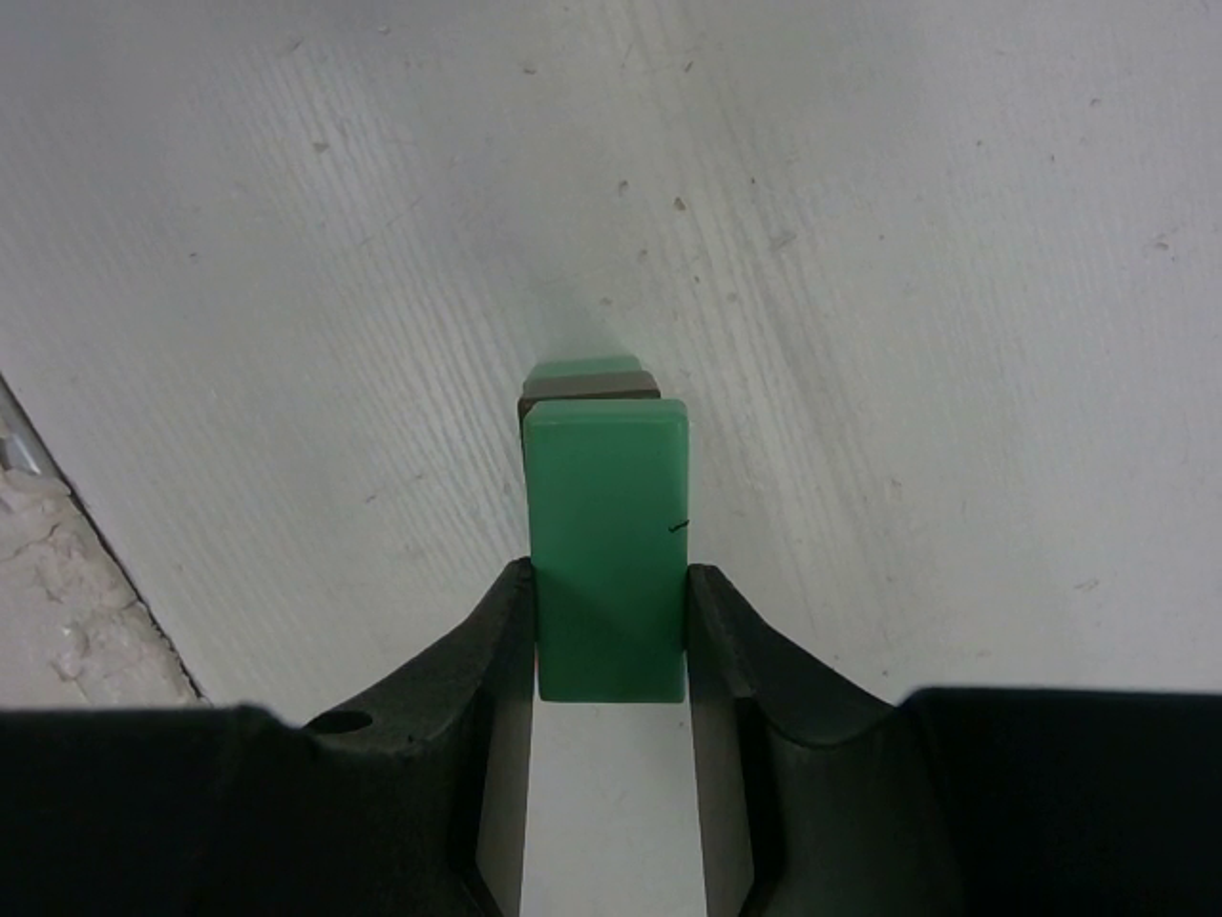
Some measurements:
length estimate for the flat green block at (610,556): 59mm
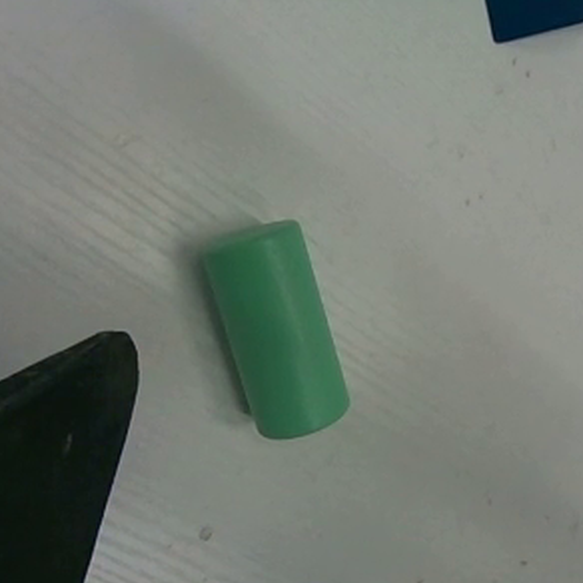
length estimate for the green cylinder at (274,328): 61mm
